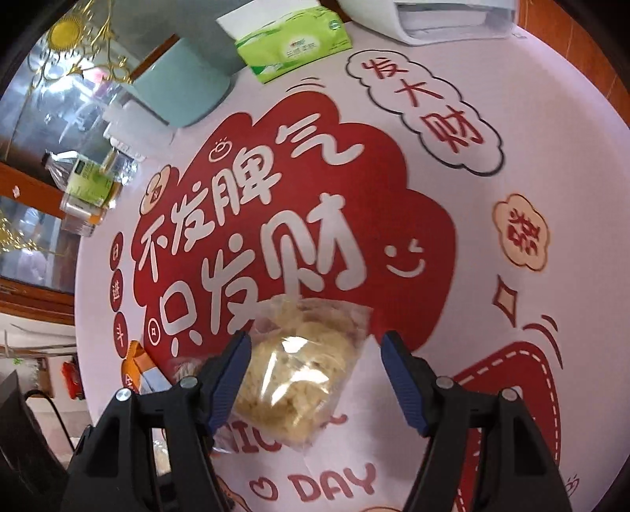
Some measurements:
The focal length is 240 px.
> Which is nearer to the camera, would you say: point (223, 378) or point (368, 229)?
Comparing how far point (223, 378) and point (368, 229) are from the camera, the nearer is point (223, 378).
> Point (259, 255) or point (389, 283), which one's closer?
For point (389, 283) versus point (259, 255), closer to the camera is point (389, 283).
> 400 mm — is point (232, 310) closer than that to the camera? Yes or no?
yes
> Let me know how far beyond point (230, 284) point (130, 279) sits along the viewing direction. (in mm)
The depth of point (130, 279) minus the depth of point (230, 284) comes out to 62 mm.
